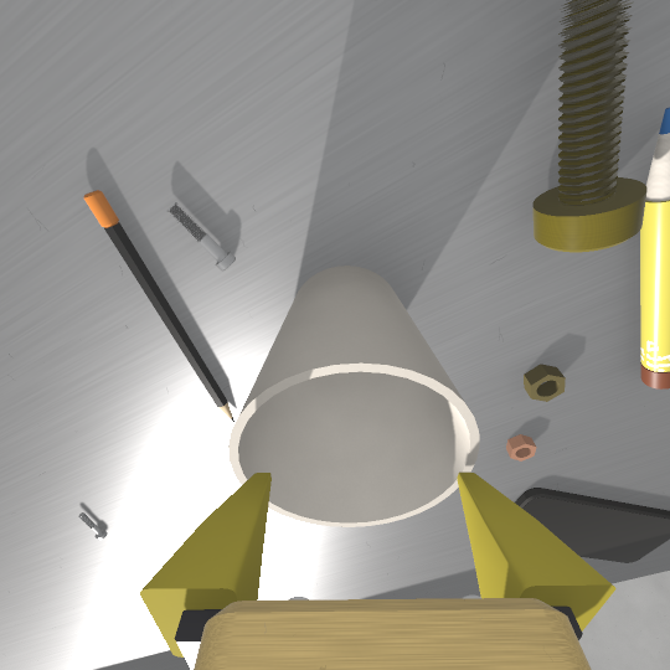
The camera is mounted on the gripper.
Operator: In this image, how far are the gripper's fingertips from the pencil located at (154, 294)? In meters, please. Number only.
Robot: 0.132
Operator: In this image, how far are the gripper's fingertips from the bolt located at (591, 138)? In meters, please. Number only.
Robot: 0.140
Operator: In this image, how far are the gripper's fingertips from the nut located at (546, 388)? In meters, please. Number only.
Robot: 0.154
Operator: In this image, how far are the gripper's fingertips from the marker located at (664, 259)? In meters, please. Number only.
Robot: 0.165
